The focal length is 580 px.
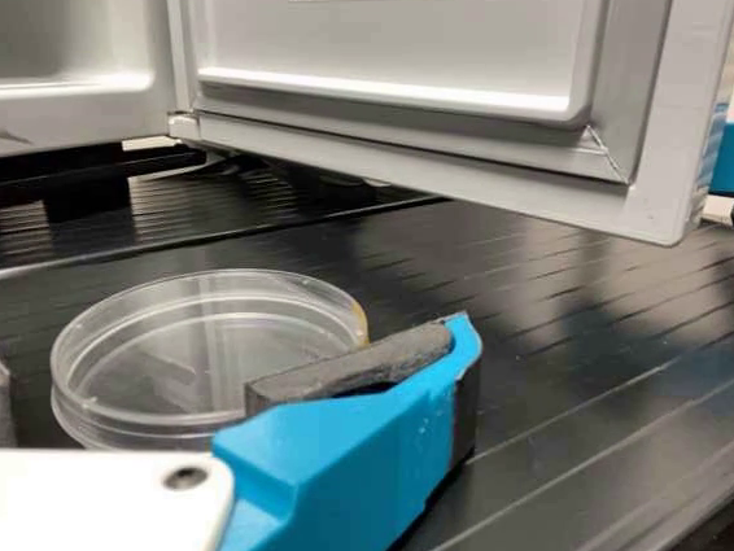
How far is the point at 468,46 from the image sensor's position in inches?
9.12

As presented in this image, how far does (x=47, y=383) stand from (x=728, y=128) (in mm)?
292

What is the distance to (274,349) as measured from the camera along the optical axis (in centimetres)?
20.5

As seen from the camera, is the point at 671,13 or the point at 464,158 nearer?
the point at 671,13

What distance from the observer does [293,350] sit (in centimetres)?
20.4

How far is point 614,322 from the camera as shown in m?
0.234

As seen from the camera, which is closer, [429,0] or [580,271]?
[429,0]

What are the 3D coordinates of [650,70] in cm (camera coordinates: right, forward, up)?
(9.1, 18.6, 6.6)

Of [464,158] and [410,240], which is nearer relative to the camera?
[464,158]

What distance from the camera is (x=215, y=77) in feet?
1.148

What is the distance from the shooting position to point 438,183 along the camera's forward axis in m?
0.261

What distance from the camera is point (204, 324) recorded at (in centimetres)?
21.8

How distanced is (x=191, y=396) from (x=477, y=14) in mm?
174

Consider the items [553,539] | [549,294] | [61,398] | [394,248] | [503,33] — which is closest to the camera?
[553,539]

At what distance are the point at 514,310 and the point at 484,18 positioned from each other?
116 mm

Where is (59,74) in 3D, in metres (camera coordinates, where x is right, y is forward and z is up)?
(-0.228, 0.437, 0.149)

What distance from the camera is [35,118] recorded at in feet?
1.102

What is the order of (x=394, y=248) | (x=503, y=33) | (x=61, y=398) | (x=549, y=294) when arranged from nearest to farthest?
(x=61, y=398)
(x=503, y=33)
(x=549, y=294)
(x=394, y=248)

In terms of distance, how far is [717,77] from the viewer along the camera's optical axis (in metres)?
0.176

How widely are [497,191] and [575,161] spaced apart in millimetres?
37

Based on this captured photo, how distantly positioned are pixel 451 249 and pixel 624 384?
13.3 cm

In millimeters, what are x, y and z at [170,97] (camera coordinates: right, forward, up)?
(-135, 402, 122)

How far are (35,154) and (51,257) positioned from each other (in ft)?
0.287
